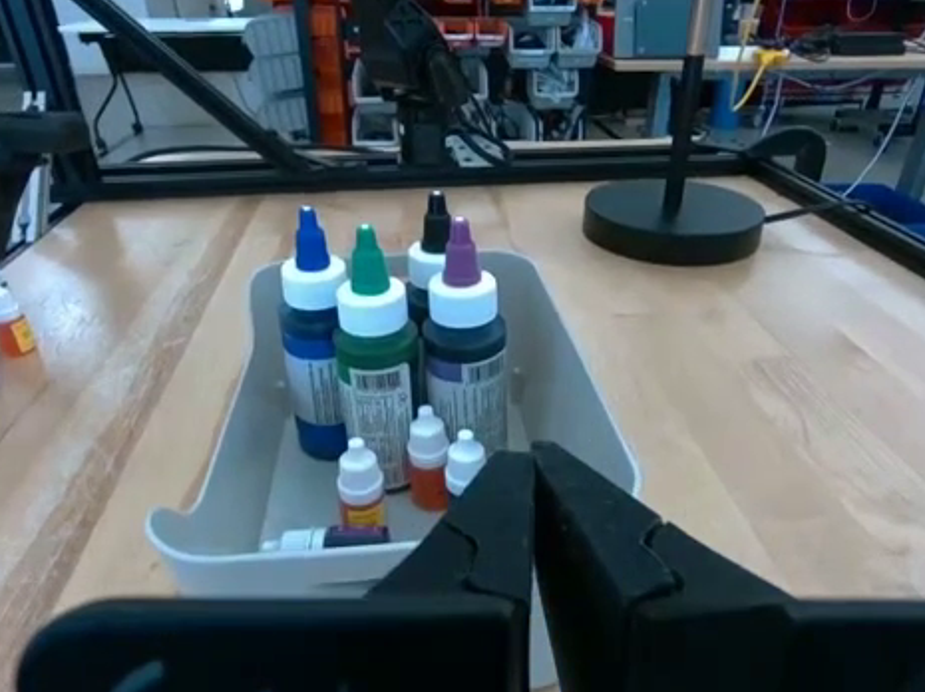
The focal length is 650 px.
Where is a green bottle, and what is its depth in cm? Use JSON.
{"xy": [376, 339], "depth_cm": 24.9}
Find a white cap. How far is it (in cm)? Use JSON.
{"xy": [359, 482], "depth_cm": 24.9}
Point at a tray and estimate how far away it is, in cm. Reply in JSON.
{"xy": [267, 494], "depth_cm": 28.6}
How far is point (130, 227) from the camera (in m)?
0.597
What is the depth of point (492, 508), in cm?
7.9
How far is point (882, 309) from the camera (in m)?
0.446
